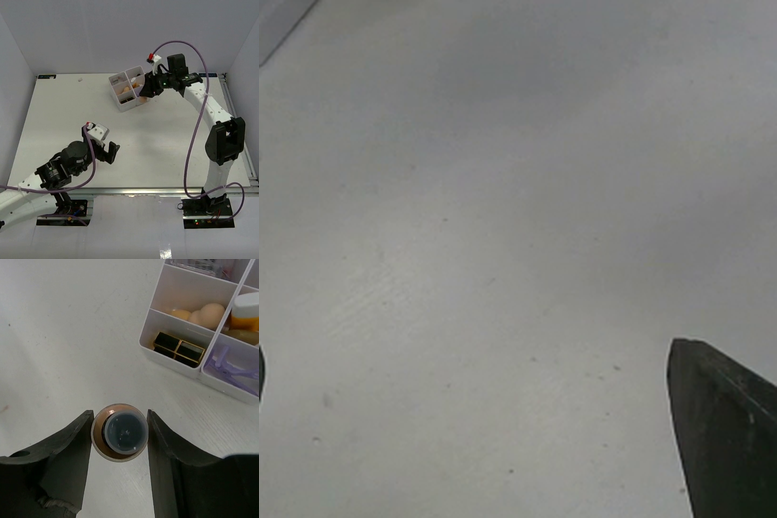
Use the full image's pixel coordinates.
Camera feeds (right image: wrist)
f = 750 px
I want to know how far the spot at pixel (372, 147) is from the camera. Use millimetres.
427
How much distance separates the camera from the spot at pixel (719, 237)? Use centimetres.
40.9
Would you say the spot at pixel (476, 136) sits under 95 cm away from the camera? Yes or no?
Yes.
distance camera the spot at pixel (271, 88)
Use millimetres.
443
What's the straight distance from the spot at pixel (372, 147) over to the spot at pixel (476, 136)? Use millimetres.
60
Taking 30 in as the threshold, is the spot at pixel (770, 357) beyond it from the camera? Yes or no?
No.
